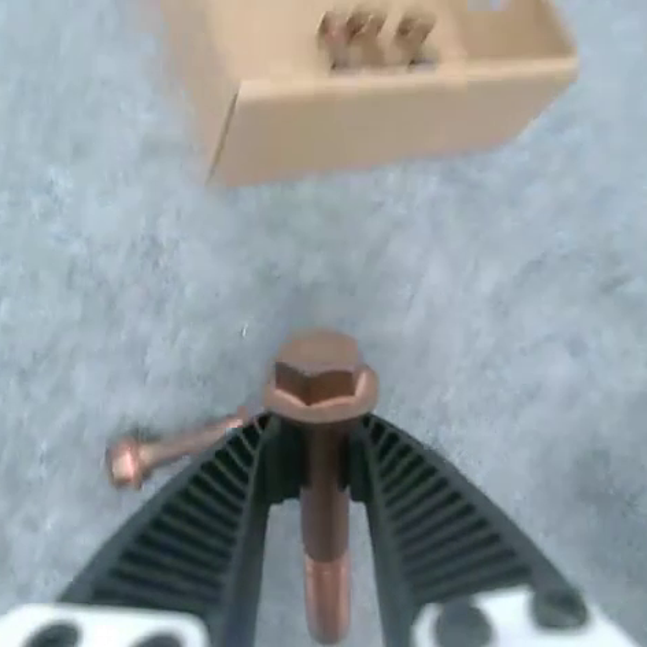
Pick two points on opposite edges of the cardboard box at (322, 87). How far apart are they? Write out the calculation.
True span: about 18.9 cm
Edge pixels: (187, 87), (564, 87)
Span in pixels = 564 - 187 = 377 px
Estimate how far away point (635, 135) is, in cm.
42.4
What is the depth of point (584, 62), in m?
0.427
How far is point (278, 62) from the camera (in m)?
0.327
